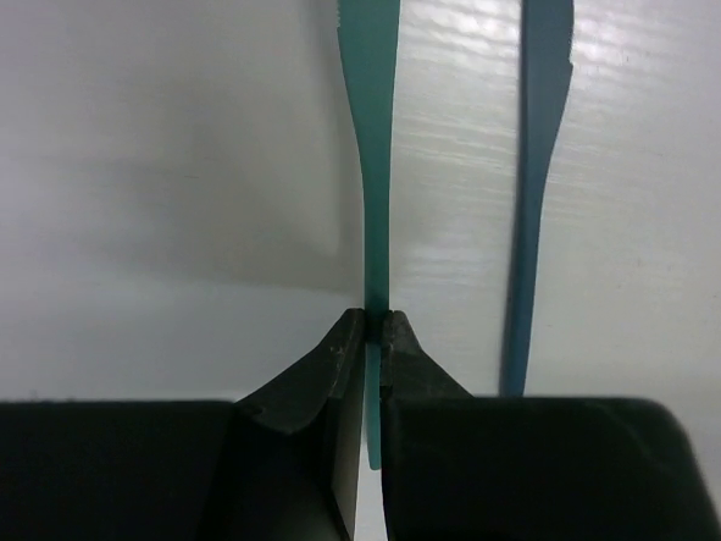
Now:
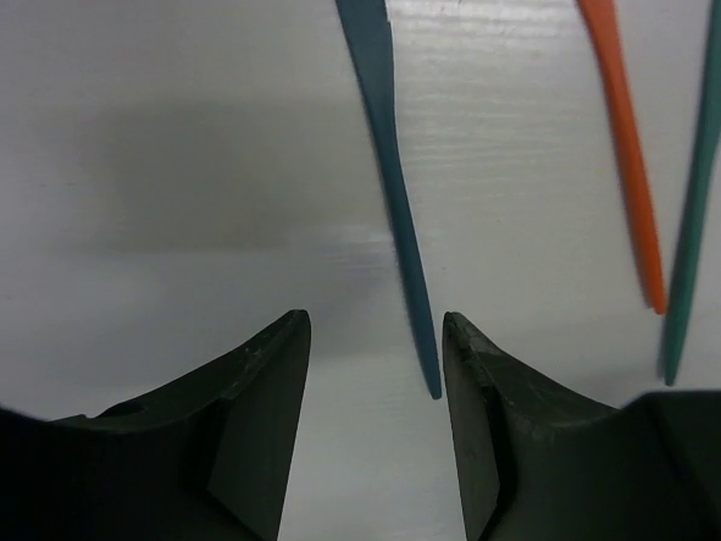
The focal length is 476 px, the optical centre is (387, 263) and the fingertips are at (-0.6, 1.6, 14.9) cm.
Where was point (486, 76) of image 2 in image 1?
[651, 136]
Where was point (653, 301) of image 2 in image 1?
out of view
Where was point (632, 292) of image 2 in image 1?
out of view
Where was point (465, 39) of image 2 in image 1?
[641, 95]
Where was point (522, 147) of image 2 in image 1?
[666, 214]
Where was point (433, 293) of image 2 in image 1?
[532, 346]
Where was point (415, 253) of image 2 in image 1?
[528, 303]
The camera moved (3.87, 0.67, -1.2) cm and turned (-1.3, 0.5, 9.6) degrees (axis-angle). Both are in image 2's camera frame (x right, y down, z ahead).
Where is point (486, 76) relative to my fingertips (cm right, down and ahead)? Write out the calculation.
Match in image 1: (651, 136)
Lens distortion: small
Without the rotation = (651, 136) rotated by (1.3, -0.5, -9.6) degrees = (622, 83)
Disparity in x = 622 - 486 = 136 px
Pixels from centre = 622 - 387 = 235 px
Depth = (focal length * move right - pixels from centre * move ahead) / disparity = (476 * 3.87 - 235 * (-1.2)) / 136 = (1842.12 - (-282)) / 136 = 2124.12 / 136 = 15.6 cm
Right of the camera = (x - centre x) * depth / focal length = (486 - 387) * 15.6 / 476 = 3.2 cm
Down from the camera = (y - centre y) * depth / focal length = (76 - 263) * 15.6 / 476 = -6.1 cm
From the fingertips = (right, down, depth) - fingertips = (3.2, -6.1, 15.6) - (-0.6, 1.6, 14.9) = (3.8, -7.7, 0.7) cm
Would closing now pinch that exact spot? no
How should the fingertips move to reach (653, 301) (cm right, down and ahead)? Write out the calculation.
Match in image 1: out of view, so can't triangulate
Depth ~ 20.6 cm
Right of the camera ~ 11.7 cm
Down from the camera ~ 1.6 cm
From the fingertips = (right, down, depth) - fingertips = (11.7, 1.6, 20.6) - (-0.6, 1.6, 14.9) = (12.3, 0.0, 5.7) cm
Would closing now pinch that exact spot? no
